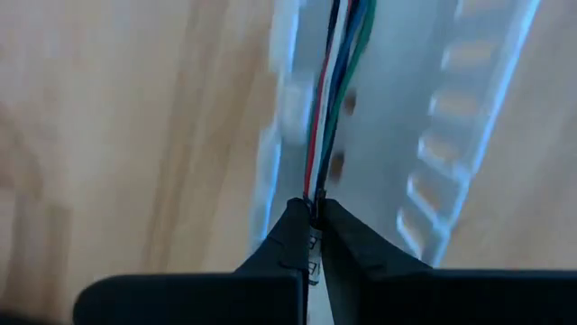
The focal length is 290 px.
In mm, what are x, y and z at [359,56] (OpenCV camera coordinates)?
(25, -40, 107)

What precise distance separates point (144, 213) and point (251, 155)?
55mm

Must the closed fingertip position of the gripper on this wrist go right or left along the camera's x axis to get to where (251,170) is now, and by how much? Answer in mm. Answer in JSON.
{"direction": "left", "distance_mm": 26}

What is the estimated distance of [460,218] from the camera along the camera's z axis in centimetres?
12.7

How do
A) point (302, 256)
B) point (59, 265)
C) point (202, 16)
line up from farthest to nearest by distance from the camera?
point (59, 265) → point (202, 16) → point (302, 256)

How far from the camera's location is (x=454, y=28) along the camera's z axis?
10.5 cm

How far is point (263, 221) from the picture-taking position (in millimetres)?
128

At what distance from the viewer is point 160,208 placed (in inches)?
5.03

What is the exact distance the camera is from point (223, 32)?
0.350ft

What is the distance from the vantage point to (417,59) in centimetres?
10.9

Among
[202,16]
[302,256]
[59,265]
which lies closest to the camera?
[302,256]

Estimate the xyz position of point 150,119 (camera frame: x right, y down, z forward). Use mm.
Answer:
(-56, -18, 116)

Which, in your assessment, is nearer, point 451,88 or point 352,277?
point 352,277

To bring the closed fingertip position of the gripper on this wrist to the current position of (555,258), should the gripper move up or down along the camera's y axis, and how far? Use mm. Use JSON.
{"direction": "down", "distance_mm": 24}

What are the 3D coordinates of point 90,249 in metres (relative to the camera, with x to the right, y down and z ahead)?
(-0.093, 0.039, 0.134)

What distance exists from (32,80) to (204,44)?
6.9 cm

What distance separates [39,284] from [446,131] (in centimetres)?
19.7

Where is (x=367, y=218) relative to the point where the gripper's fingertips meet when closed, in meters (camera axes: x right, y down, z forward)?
(0.023, 0.004, 0.016)

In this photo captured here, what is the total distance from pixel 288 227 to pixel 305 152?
0.04m

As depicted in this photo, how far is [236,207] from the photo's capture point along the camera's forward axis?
5.02 inches

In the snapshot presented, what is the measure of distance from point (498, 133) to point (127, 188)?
15.5 centimetres

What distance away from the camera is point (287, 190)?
0.12 metres

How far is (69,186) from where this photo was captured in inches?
4.91

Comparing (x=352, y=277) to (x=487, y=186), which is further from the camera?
(x=487, y=186)

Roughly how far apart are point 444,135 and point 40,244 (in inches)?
7.22

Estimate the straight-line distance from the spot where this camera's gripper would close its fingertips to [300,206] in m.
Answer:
0.01

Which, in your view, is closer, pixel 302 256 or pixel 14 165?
pixel 302 256
